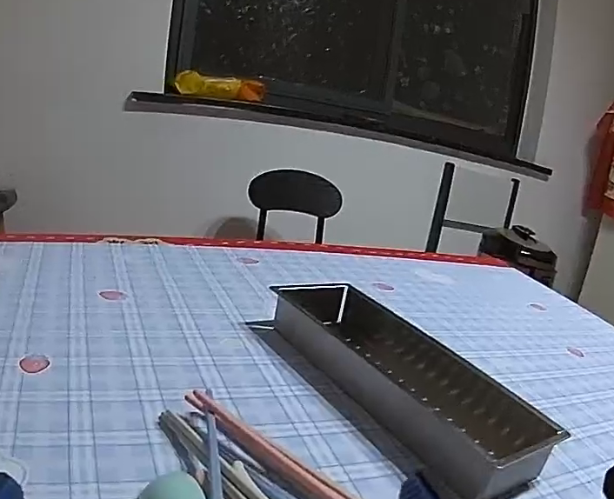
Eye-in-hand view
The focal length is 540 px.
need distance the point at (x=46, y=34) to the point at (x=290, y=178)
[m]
The distance is about 0.75 meters.

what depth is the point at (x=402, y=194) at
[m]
The camera is 1.78 meters from the point at (x=402, y=194).

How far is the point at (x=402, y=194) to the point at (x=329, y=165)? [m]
Just about 0.29 meters.

